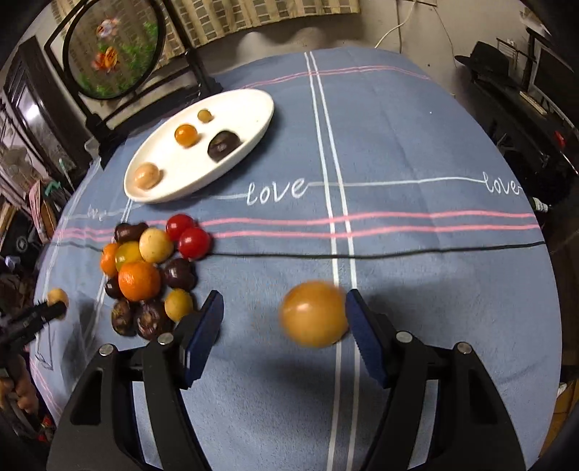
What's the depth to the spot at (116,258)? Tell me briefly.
Looks like 7.7 in.
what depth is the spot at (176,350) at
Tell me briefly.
Roughly 2.7 in.
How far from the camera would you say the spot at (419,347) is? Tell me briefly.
About 2.6 in.
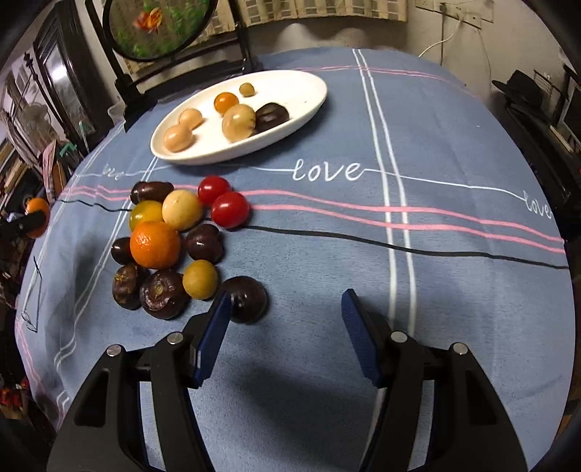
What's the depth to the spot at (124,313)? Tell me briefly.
Looks like 6.2 in.
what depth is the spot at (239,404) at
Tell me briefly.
Roughly 4.2 in.
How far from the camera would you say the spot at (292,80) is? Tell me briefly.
About 11.6 in.
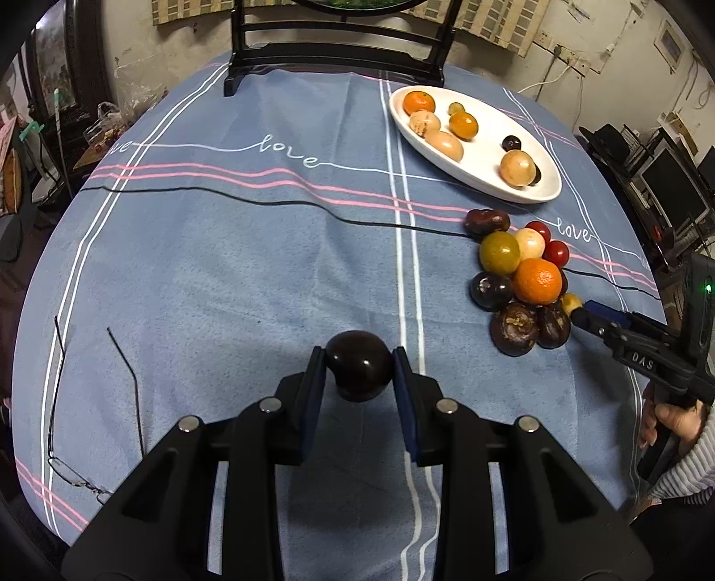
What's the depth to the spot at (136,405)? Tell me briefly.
Looks like 5.0 in.
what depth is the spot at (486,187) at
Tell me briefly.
Roughly 9.5 in.
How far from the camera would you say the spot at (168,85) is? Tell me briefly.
About 30.3 in.
